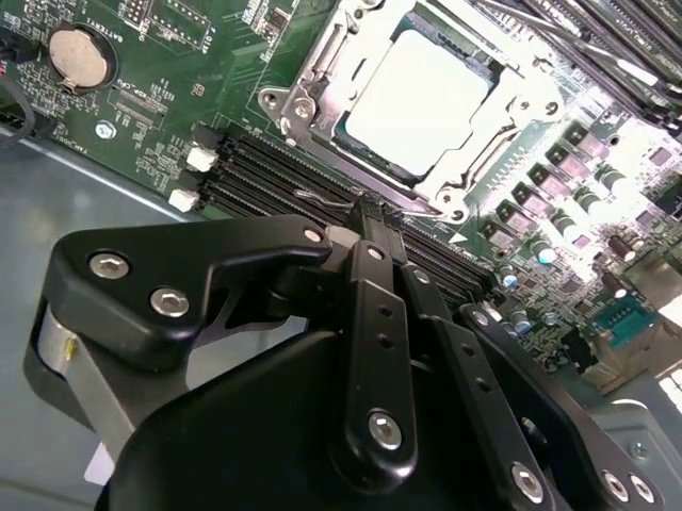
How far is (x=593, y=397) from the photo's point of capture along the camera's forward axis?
21.4cm

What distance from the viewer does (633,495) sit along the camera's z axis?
0.08m

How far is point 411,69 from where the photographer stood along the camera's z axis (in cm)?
14.9

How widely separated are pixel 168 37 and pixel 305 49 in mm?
50

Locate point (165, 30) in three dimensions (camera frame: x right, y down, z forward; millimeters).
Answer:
(-63, -81, 151)

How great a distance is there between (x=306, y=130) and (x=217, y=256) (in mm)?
94

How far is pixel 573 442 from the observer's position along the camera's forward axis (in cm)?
8.5

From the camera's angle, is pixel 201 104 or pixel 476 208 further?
pixel 476 208

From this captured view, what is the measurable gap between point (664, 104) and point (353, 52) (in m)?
0.12

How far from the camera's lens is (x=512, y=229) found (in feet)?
0.62

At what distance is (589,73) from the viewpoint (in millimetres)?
155

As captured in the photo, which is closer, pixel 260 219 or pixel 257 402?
pixel 257 402

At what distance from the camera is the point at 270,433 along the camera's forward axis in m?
0.06

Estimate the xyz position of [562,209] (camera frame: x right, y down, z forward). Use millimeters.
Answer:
(99, -20, 187)

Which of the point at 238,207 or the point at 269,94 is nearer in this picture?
the point at 269,94

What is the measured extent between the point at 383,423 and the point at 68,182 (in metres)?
0.17

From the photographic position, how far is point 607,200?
0.18 m

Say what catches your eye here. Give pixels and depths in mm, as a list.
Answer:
- cpu [421, 96]: 154 mm
